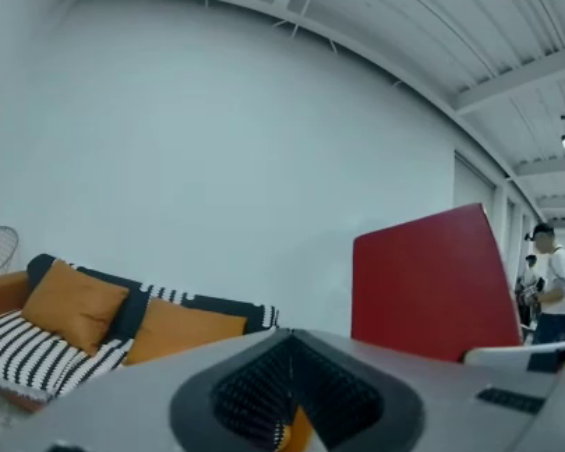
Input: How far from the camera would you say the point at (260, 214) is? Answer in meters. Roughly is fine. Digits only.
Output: 1.26
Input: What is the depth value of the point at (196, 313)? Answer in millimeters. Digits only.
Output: 972
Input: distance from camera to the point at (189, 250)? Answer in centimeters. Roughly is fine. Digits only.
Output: 114
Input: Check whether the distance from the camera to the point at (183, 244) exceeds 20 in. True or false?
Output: true
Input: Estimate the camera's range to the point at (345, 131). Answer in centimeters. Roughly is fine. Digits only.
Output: 144
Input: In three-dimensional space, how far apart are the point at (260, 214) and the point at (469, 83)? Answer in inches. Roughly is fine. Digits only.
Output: 94
